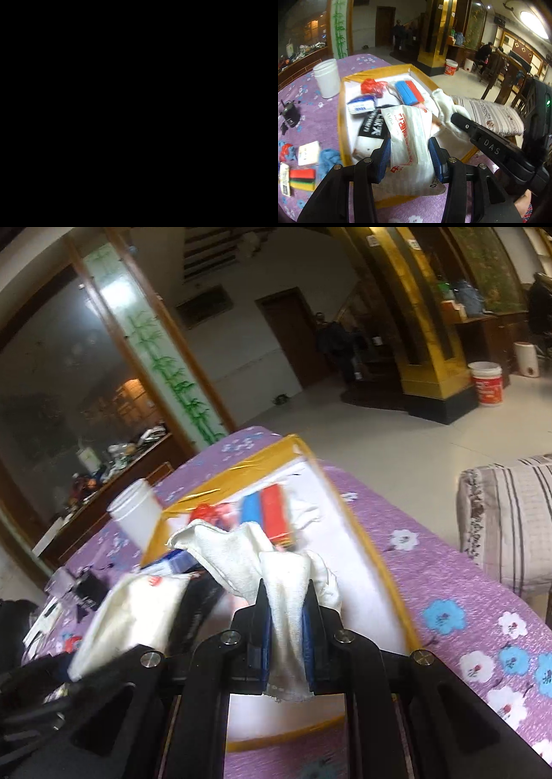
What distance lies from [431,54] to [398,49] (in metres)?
1.602

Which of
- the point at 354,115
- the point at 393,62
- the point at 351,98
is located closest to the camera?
the point at 354,115

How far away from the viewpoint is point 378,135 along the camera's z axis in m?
0.149

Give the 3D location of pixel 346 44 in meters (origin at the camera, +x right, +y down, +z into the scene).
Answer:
(-0.783, -0.839, 0.926)

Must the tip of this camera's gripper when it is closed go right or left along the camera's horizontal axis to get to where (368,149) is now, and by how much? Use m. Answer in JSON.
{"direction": "left", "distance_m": 0.059}

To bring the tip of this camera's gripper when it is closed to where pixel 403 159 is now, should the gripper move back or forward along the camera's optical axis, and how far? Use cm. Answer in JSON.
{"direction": "back", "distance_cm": 2.7}

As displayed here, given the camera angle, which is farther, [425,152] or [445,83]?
[445,83]

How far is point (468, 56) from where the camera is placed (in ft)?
9.025

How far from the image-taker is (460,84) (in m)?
2.058

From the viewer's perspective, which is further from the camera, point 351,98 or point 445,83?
point 445,83

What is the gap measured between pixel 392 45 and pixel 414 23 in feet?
5.770

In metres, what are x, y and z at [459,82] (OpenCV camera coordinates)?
(1.137, -0.674, 2.134)

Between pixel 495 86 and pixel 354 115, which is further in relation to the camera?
pixel 495 86

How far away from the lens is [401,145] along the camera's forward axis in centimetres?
11.0

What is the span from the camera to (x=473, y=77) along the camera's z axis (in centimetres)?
258.0

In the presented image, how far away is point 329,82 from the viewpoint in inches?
9.33

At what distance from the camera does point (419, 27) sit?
8.295ft

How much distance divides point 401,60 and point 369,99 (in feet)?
9.210

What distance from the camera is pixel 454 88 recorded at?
190.0 centimetres

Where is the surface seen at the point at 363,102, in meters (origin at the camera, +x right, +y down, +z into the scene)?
(-0.084, -0.018, 0.180)

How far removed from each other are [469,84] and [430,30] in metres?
1.523

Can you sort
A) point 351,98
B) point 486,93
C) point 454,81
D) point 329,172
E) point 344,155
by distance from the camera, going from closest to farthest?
point 329,172 → point 344,155 → point 351,98 → point 486,93 → point 454,81

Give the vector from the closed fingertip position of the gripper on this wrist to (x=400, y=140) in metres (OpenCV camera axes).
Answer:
(-0.010, -0.004, -0.019)

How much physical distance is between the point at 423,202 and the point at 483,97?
0.962m

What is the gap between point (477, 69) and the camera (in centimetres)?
293.0

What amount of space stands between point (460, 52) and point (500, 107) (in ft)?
7.341

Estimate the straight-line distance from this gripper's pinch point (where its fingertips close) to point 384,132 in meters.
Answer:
0.042
